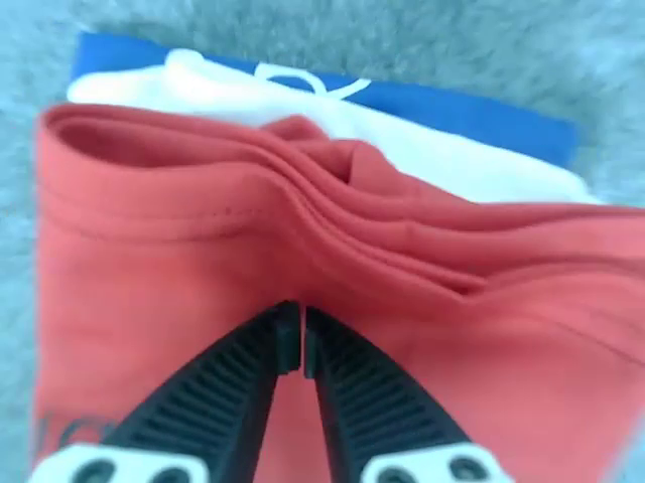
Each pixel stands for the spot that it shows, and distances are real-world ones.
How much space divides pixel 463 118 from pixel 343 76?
1.63 inches

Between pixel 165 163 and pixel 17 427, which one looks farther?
pixel 17 427

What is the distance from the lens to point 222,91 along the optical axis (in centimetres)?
13.2

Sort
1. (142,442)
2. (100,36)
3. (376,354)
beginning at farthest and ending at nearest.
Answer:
(100,36) > (376,354) > (142,442)

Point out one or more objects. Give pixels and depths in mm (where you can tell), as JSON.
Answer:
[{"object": "blue shirt", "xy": [454, 112], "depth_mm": 149}, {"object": "folded red shirt", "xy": [182, 253]}, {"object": "white shirt", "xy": [423, 151], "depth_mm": 142}]

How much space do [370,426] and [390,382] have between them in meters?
0.014

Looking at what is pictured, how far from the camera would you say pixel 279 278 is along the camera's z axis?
14.0cm

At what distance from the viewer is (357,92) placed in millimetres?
148

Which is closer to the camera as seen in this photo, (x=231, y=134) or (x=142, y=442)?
(x=142, y=442)

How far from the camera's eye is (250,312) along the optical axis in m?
0.140

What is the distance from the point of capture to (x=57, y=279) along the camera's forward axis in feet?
0.421

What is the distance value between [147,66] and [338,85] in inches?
2.26

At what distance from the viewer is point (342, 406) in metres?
0.093

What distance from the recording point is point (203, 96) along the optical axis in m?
0.131

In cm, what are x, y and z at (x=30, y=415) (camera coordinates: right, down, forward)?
(-10.4, 6.0, 15.7)

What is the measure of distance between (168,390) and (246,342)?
0.080 feet

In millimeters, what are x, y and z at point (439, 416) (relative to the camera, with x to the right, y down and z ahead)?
(21, 34, 88)

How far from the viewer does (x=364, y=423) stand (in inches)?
3.43
